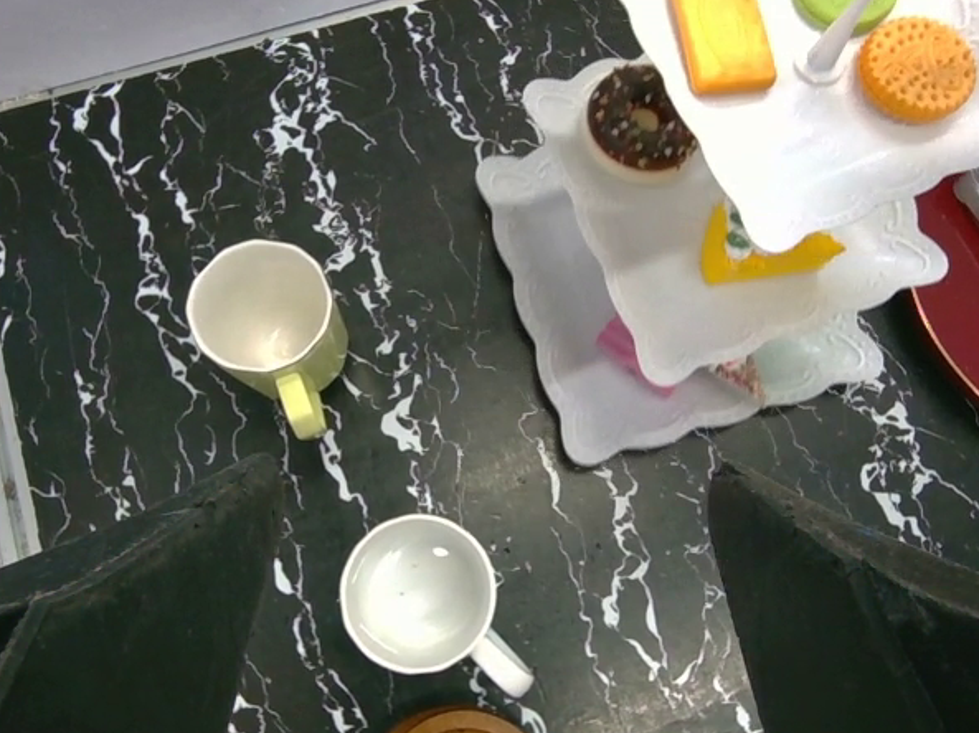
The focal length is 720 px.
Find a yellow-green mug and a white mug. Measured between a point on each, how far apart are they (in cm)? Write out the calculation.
Yellow-green mug: pixel (261, 307), depth ≈ 44.9 cm
White mug: pixel (416, 573), depth ≈ 44.4 cm
Difference in the image plane ≈ 19.3 cm
Depth difference = 44.9 − 44.4 = 0.5 cm
Straight-line distance = √(difference in the image plane² + depth difference²) = √(19.3² + 0.5²) = 19.3 cm
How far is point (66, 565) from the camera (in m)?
0.087
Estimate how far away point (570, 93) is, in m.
0.434
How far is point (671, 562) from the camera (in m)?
0.500
